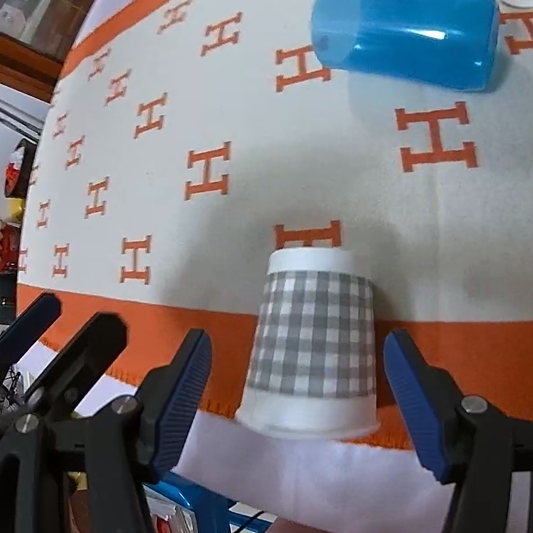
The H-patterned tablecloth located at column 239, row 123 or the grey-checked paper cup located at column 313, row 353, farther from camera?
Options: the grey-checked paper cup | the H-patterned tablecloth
the H-patterned tablecloth
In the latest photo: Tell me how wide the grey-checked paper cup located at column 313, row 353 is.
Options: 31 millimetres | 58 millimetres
58 millimetres
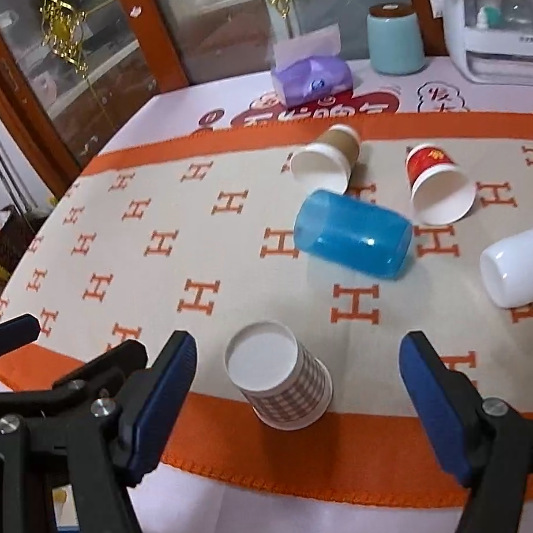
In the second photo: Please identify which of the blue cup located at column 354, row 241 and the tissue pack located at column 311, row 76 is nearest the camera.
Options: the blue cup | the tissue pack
the blue cup
